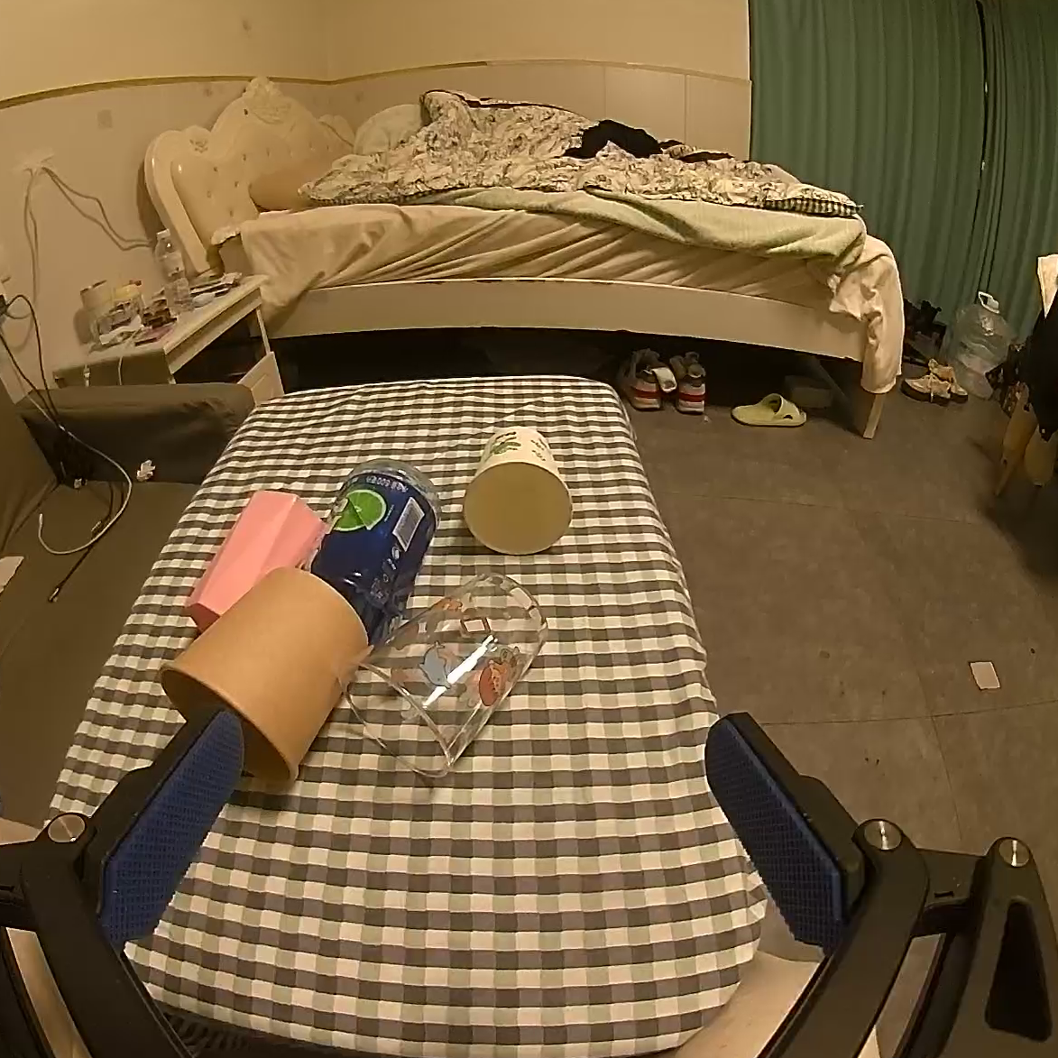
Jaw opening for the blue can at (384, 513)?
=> 5.9 cm.
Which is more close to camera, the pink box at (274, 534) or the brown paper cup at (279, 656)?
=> The brown paper cup.
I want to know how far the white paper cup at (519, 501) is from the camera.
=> 36.0 cm.
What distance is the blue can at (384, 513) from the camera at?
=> 32.8 cm.
